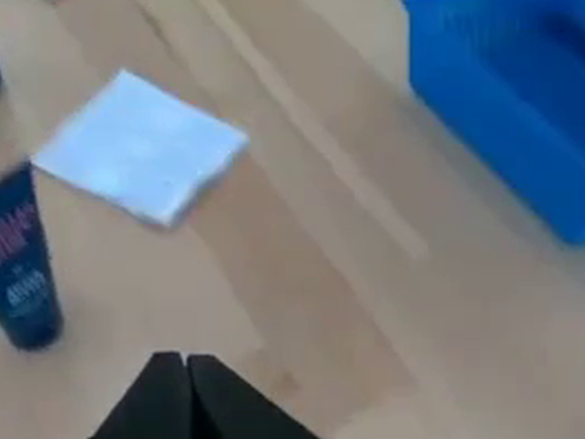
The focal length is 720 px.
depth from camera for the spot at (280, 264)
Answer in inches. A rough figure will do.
roughly 14 in
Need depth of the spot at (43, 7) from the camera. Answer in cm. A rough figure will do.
roughly 46 cm
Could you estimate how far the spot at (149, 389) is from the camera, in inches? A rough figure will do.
roughly 3 in
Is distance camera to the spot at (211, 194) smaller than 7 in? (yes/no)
no
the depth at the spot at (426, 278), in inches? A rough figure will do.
roughly 14 in
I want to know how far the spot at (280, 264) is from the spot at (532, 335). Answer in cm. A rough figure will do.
roughly 11 cm
